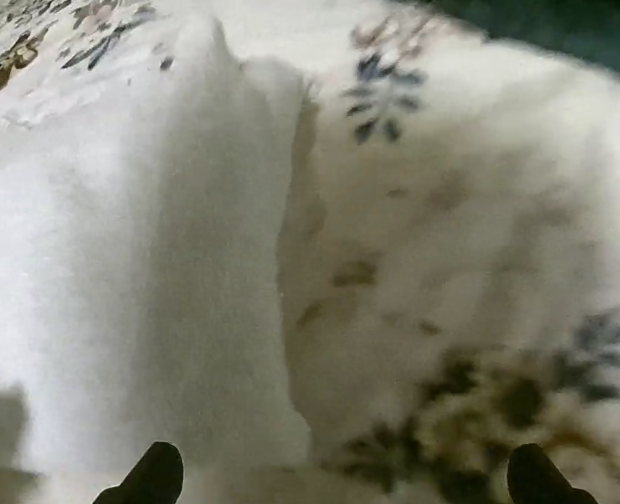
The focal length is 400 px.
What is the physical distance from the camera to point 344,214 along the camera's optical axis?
233 millimetres

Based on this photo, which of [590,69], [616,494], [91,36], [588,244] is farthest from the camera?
[91,36]

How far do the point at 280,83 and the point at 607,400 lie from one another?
11.90 inches

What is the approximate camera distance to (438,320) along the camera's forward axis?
197 mm

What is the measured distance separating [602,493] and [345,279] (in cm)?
19.5

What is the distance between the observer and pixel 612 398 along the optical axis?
0.553 feet

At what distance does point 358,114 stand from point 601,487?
278 mm

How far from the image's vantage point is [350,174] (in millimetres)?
243

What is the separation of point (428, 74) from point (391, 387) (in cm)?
22.6

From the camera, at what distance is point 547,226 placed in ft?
0.711

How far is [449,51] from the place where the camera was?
285 millimetres

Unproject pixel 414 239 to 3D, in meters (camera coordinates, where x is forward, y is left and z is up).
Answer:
(0.220, -0.059, 0.008)

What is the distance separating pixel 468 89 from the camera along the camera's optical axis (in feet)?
0.868

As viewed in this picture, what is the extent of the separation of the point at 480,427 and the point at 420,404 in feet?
0.113

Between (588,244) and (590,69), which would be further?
(590,69)

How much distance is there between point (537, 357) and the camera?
18.4 cm

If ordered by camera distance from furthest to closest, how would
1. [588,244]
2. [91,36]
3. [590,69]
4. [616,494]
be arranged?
1. [91,36]
2. [590,69]
3. [588,244]
4. [616,494]

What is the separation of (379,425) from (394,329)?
0.162 ft

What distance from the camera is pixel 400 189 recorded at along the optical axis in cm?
23.5

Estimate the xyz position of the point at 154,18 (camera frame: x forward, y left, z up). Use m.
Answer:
(0.353, 0.169, 0.260)

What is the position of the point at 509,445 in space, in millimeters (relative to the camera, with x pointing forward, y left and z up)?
(165, -101, -94)

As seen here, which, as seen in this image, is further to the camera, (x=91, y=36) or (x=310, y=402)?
(x=91, y=36)
